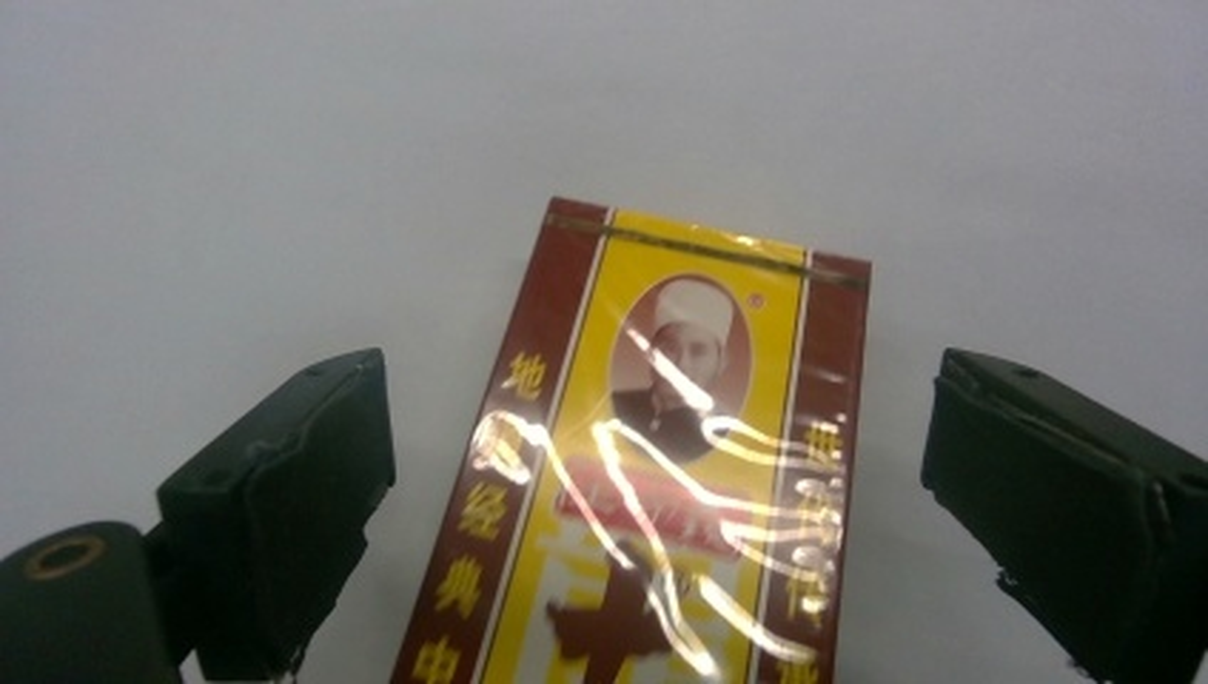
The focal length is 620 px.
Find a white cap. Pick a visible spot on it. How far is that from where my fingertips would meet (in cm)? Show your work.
Where the fingertips would meet: pixel (651, 377), depth ≈ 11.2 cm
White cap: pixel (693, 303), depth ≈ 10.3 cm
Ahead = object depth − fingertip depth = 10.3 − 11.2 = -0.9 cm
Right of the fingertips ≈ 0.6 cm
Down from the fingertips ≈ -1.3 cm
Distance = √(ahead² + right² + down²) = √((-0.9)² + 0.6² + (-1.3)²) = 1.7 cm
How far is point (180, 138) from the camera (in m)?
0.150
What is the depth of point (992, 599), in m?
0.108
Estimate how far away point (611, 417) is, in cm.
9.5
